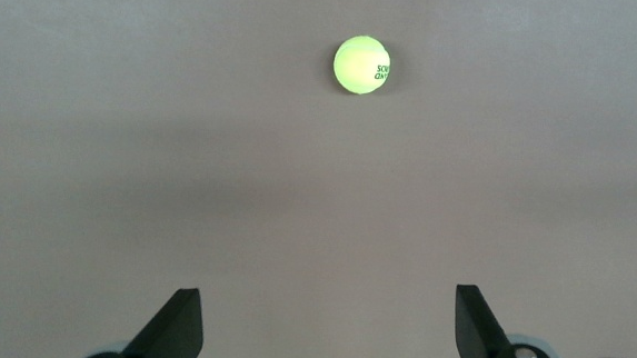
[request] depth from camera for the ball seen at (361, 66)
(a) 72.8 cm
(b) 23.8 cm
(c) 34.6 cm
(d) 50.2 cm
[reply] (d)
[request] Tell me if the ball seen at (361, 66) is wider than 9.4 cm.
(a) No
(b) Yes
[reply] (a)
